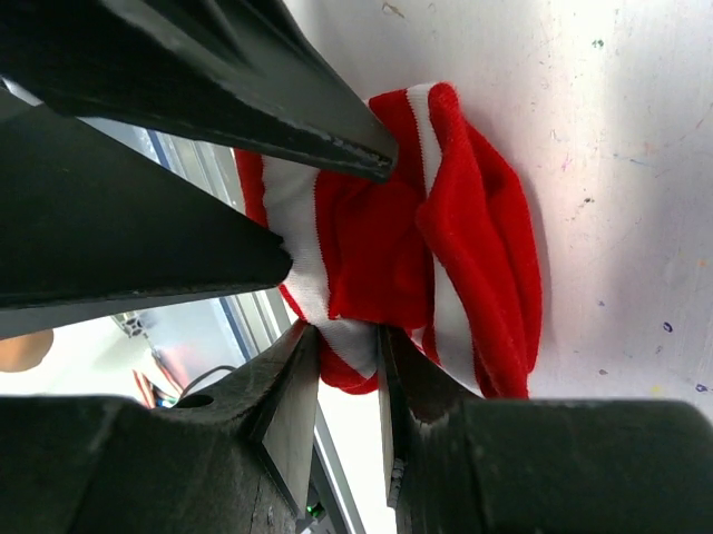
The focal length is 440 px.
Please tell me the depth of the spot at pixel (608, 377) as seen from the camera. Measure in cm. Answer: approx. 10.6 cm
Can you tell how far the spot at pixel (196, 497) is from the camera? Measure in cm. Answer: approx. 5.3 cm
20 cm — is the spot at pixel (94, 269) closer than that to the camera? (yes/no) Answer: yes
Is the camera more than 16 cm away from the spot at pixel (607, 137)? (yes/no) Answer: no
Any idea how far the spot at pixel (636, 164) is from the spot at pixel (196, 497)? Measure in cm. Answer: approx. 8.9 cm
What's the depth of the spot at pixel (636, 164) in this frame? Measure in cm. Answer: approx. 8.0 cm
